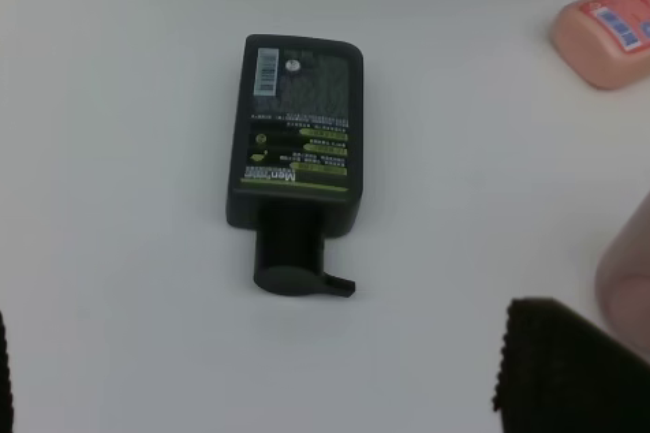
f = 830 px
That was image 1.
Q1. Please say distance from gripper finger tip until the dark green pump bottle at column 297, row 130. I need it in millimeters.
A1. It measures 285 mm.

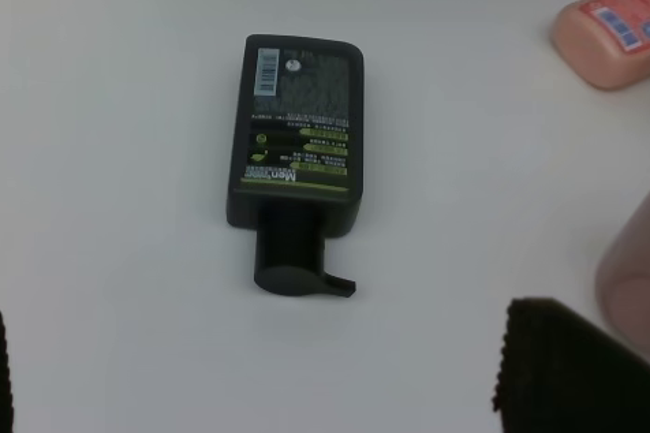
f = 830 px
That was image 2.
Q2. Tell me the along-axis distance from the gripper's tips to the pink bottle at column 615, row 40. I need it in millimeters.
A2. I'd say 324 mm.

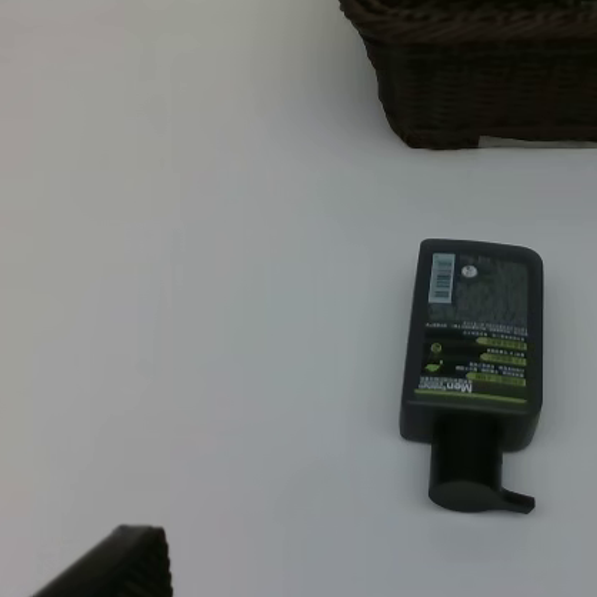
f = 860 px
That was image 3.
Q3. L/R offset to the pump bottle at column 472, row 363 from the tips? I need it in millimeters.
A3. 29 mm to the right, more or less.

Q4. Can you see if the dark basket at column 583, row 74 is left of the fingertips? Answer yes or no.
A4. no

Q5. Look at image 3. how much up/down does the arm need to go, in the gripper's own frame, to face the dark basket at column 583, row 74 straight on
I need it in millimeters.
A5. Shift 21 mm up to line up.

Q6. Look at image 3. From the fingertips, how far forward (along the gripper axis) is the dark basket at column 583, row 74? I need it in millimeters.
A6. Around 388 mm forward.

